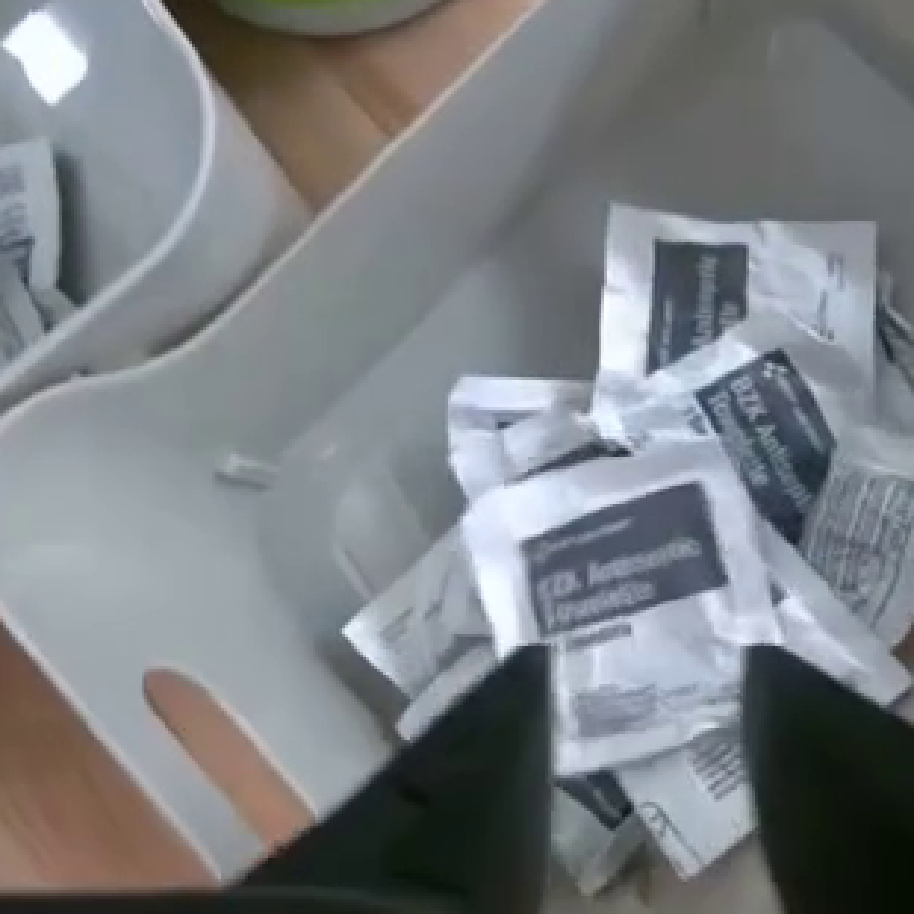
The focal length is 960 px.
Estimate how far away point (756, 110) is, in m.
0.211
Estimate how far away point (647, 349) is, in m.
0.191
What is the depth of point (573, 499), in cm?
17.9
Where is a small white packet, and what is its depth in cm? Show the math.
Pixel: (700, 275)
Opposite edges: (606, 304), (874, 321)
Size in the image = sqrt((874 - 606)^2 + (321 - 304)^2) = 269 px
Physical size ≈ 5.5 cm
Distance = focal length * physical size / size in the image = 960 * 5.5 / 269 = 19.6 cm
